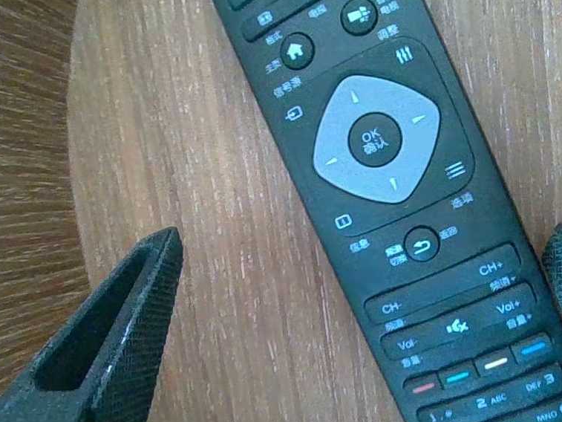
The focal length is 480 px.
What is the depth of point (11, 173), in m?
0.140
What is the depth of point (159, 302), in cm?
9.9
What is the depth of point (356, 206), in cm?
12.8
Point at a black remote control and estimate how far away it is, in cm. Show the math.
Position in the image: (338, 46)
Edges: (342, 287), (515, 210)
Span in the image = √((515 - 342)² + (287 - 210)²) = 189 px
Real span ≈ 4.9 cm
Depth = focal length · real span / span in the image = 480 · 4.9 / 189 = 12.4 cm
